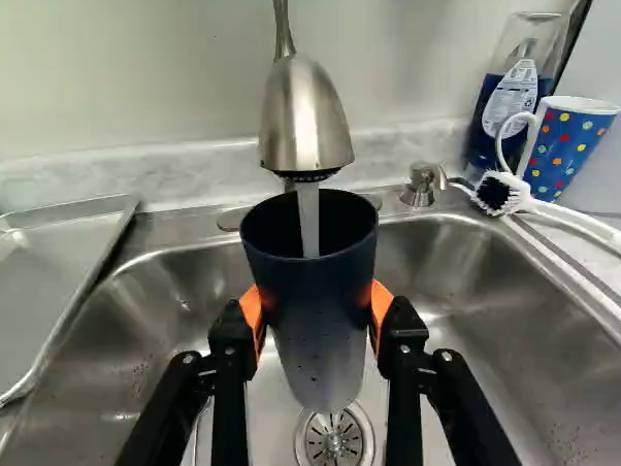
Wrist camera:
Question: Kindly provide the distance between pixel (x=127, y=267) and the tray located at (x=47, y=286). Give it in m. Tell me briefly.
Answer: Roughly 0.083 m in a straight line.

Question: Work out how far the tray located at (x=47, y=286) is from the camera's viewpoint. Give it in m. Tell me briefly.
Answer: About 0.288 m.

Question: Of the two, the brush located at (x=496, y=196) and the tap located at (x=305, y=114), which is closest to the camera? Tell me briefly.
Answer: The tap, by the look of it.

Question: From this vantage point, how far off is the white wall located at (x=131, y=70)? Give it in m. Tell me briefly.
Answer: It's 0.342 m away.

